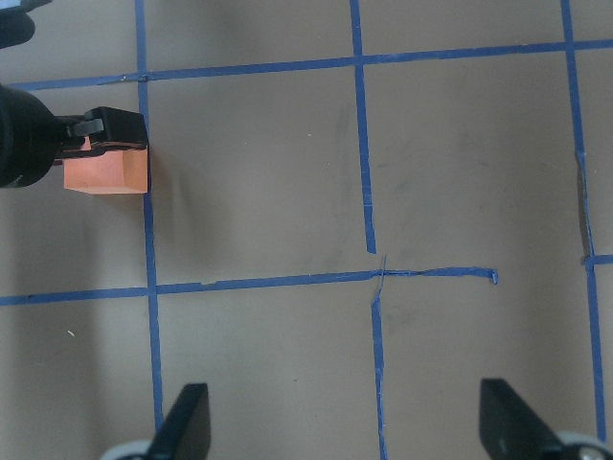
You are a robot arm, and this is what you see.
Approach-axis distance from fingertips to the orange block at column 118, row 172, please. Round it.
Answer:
0.28 m.
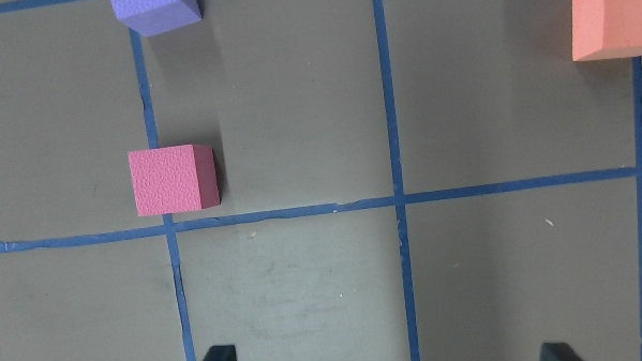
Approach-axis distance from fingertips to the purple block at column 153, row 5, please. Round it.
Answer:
0.30 m.
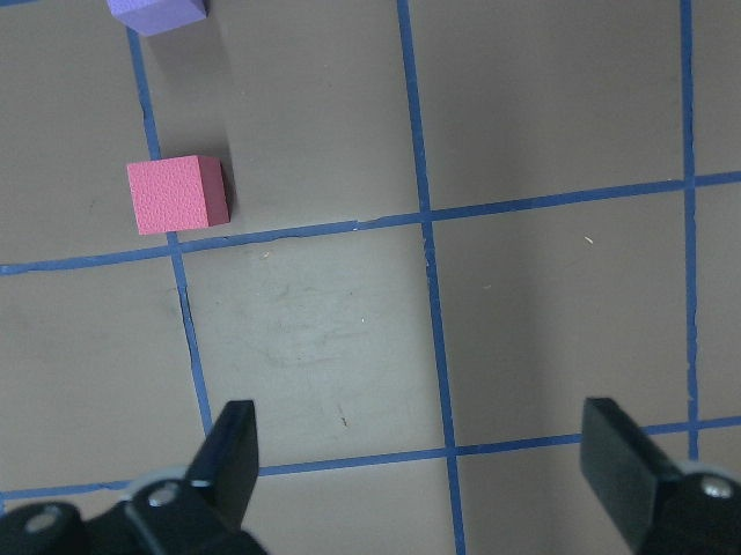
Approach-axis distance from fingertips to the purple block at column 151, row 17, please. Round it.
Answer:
0.32 m.
